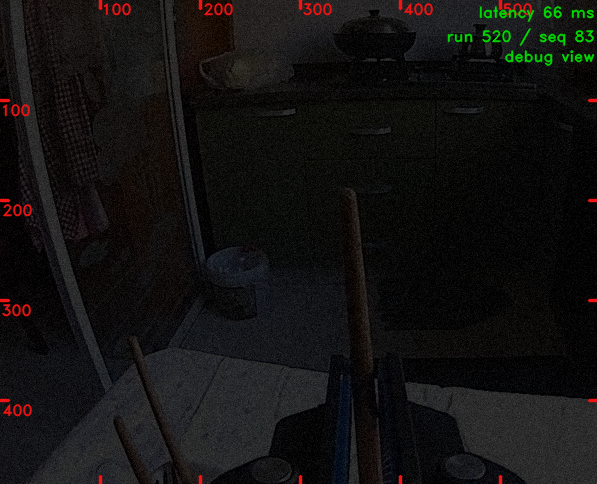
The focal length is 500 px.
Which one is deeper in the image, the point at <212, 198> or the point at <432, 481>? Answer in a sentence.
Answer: I think the point at <212, 198>.
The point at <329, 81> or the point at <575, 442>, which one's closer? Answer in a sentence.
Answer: It's the point at <575, 442>.
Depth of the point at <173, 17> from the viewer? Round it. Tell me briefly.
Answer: Roughly 1.6 meters.
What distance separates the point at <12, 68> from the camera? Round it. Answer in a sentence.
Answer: The camera is 0.9 meters from the point at <12, 68>.
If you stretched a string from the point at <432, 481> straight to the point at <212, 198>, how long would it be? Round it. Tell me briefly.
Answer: About 1.9 meters, straight-line.
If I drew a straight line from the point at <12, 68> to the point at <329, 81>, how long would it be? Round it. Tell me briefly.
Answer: Around 1.2 meters.
